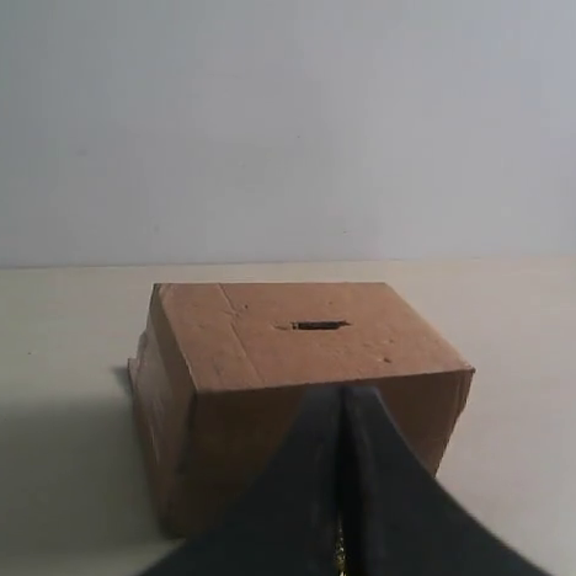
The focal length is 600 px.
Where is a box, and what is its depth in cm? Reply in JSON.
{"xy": [224, 366], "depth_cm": 34.9}
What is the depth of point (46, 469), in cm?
39.0
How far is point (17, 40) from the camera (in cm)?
53.3
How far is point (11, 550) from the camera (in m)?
0.33
